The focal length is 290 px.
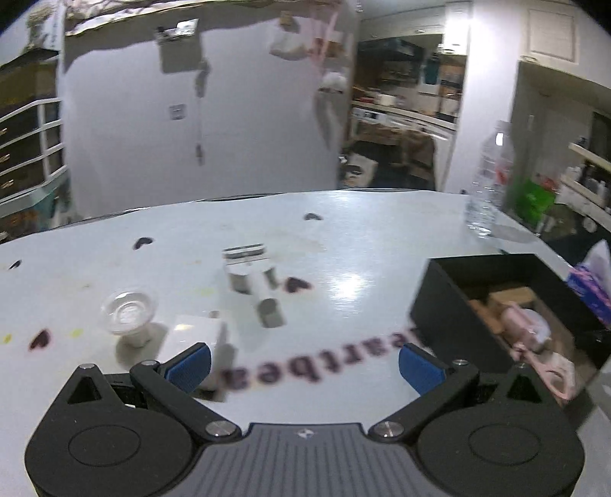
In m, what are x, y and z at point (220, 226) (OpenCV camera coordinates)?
(-0.120, -0.074, 0.393)

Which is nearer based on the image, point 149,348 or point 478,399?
point 478,399

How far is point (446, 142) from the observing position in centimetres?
172.1

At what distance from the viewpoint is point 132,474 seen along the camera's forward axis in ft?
0.128

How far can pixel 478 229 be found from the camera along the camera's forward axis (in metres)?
0.470

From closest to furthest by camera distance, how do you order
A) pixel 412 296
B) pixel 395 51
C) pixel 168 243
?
pixel 412 296 < pixel 168 243 < pixel 395 51

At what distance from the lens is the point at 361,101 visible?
2560 millimetres

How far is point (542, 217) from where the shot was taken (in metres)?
1.310

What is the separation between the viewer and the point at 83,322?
22.3cm

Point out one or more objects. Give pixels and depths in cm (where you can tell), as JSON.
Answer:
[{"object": "white plug adapter", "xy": [198, 336]}, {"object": "clear suction cup", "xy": [127, 313]}, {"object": "box", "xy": [497, 306], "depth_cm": 26.8}]

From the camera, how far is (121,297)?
0.213m

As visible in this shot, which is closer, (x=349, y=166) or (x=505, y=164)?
(x=505, y=164)

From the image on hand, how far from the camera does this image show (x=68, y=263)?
11.64 inches

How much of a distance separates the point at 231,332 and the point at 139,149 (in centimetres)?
96.1

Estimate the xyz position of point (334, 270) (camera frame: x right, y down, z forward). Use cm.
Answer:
(3.4, -0.9, 33.0)

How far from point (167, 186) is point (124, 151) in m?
0.227

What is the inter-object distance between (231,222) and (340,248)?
0.164 m

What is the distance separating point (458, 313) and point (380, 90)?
3.517 metres
